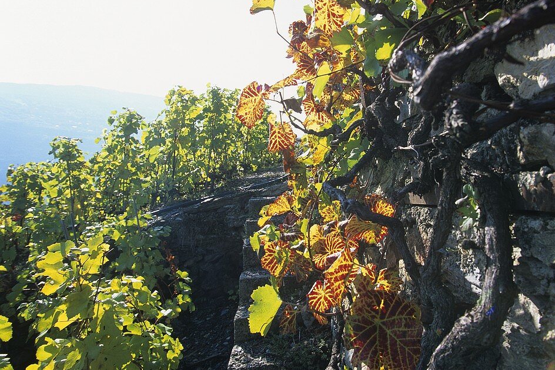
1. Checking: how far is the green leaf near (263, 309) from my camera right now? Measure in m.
1.040
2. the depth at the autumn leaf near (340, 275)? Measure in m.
0.880
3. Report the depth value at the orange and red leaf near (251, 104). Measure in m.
1.054
